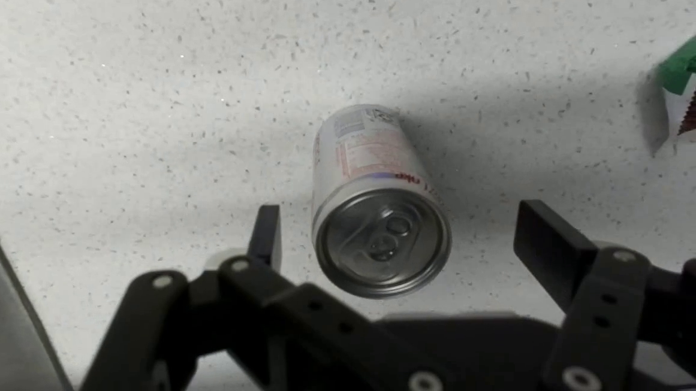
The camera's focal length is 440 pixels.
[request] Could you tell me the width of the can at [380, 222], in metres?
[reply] 0.048 m
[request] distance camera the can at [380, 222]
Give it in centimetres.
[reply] 17.0 cm
